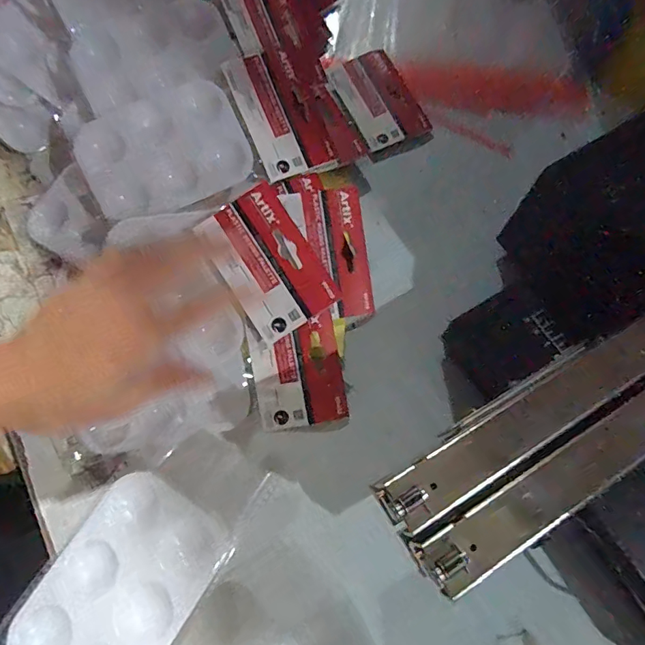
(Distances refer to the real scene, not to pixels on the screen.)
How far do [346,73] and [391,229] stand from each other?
0.158 meters

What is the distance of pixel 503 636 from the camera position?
0.281 metres

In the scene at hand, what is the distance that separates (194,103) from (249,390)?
22.7cm

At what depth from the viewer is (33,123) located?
0.398 m

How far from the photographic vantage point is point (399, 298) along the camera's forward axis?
0.361 m

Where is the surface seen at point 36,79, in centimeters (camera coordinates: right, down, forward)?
(-24.4, -20.7, 38.1)

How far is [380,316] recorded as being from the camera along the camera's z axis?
0.358 metres

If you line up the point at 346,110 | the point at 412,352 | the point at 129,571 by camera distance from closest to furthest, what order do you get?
the point at 129,571, the point at 412,352, the point at 346,110

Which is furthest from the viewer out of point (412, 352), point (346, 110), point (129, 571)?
point (346, 110)

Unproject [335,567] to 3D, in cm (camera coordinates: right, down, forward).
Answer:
(0.9, 16.6, 30.2)

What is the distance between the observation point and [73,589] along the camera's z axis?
10.57 inches

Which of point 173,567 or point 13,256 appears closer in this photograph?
point 173,567

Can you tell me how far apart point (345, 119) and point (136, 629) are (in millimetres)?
406

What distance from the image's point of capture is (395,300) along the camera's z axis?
0.361 m

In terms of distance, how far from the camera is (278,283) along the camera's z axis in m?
0.319

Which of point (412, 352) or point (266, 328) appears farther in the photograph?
point (412, 352)

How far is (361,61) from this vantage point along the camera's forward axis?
1.391ft

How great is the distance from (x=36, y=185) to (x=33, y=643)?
0.351 meters

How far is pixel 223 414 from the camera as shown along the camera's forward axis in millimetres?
324

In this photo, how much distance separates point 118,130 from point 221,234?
5.01 inches

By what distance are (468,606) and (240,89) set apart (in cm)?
40.8

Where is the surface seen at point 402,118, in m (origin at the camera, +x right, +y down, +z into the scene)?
(0.074, -0.189, 0.415)

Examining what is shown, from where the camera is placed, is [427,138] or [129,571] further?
[427,138]
